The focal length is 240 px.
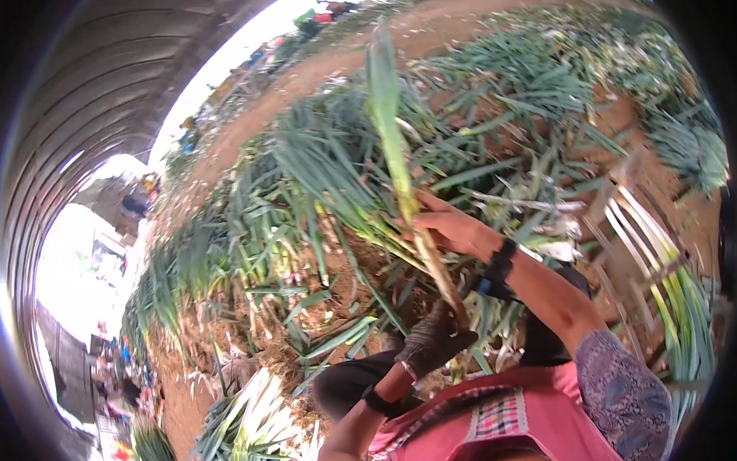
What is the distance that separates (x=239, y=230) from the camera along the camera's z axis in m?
1.161

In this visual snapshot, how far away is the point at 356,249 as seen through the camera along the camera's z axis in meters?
0.998

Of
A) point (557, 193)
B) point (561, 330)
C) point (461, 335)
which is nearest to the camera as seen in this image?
point (561, 330)

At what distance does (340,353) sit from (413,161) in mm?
810

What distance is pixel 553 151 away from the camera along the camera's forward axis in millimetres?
743

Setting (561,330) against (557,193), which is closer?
(561,330)

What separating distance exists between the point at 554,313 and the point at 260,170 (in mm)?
1380

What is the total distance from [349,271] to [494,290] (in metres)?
0.703

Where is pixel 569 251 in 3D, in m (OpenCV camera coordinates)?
(0.630, 0.058, 0.560)

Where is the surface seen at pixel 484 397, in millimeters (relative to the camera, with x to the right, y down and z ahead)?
(205, 291, 311)

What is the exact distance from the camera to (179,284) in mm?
1321

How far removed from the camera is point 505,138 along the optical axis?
0.911 meters

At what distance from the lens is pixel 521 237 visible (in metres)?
0.639

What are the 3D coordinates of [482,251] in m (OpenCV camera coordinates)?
(0.165, 0.029, 0.321)

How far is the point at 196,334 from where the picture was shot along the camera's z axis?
114.2 centimetres

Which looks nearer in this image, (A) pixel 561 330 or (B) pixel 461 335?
(A) pixel 561 330

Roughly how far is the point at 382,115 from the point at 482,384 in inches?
21.58

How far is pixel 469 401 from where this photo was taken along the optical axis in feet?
1.051

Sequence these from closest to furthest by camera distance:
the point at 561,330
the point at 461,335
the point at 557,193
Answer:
1. the point at 561,330
2. the point at 461,335
3. the point at 557,193

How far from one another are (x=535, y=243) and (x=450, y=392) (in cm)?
51.8

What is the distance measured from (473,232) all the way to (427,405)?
32.4 centimetres

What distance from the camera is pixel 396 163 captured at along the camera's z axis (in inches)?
15.94
